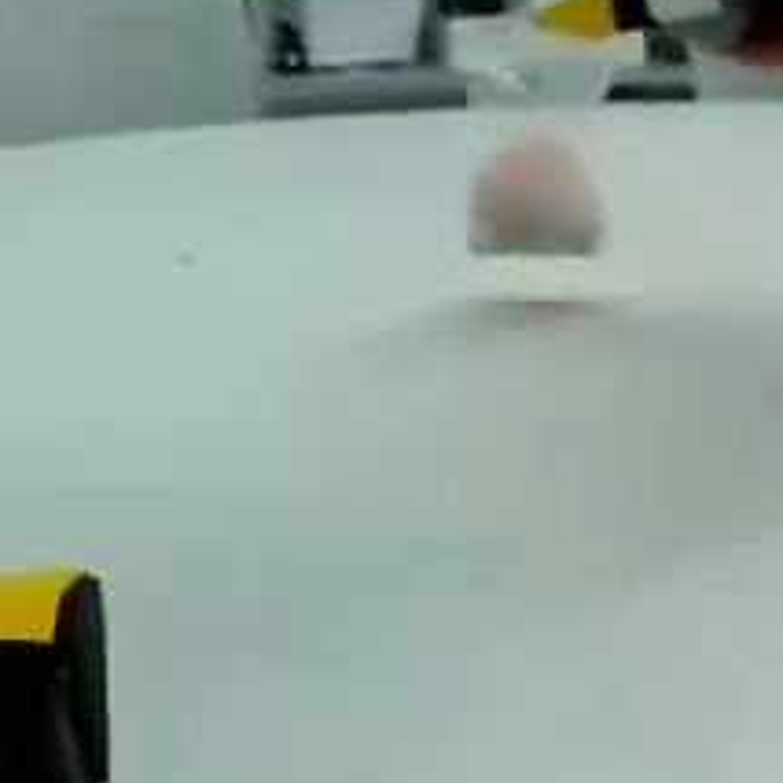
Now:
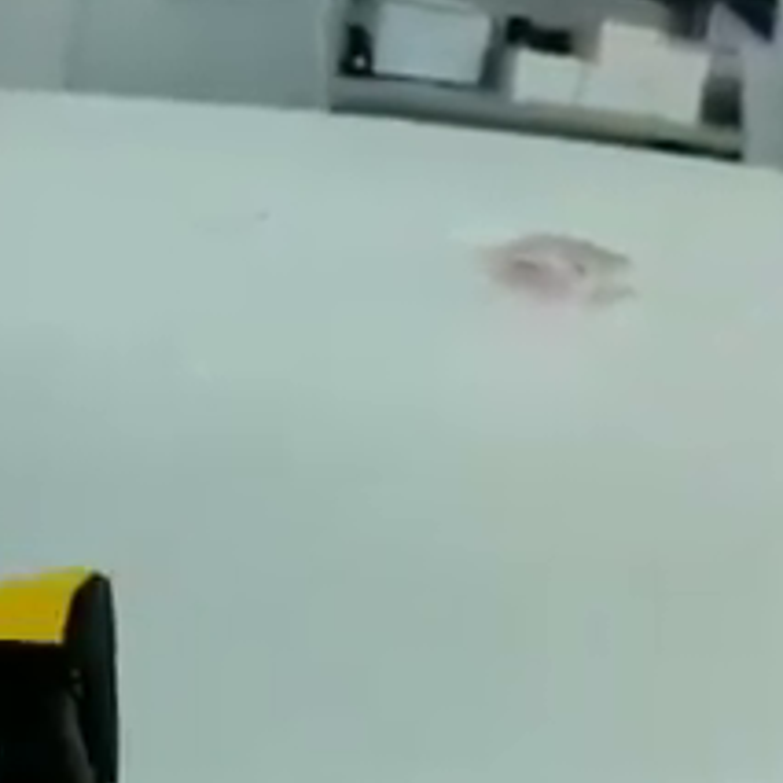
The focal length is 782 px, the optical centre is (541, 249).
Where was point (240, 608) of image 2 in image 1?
[165, 777]
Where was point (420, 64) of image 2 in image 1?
[355, 50]
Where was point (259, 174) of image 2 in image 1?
[180, 207]
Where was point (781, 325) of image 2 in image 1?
[757, 286]
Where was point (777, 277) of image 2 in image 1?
[746, 227]
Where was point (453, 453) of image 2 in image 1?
[394, 530]
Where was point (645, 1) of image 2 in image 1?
out of view
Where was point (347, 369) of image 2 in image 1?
[271, 438]
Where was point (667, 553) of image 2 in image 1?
[654, 622]
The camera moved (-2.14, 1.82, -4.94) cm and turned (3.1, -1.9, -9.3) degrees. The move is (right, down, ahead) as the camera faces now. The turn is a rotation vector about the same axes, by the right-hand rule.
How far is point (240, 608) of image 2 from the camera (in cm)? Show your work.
Match in image 1: (165, 777)
Lens distortion: too large to triangulate
Estimated depth ≈ 17.9 cm
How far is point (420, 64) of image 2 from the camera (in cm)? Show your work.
Match in image 1: (355, 50)
Lens distortion: too large to triangulate
Estimated depth ≈ 244.1 cm
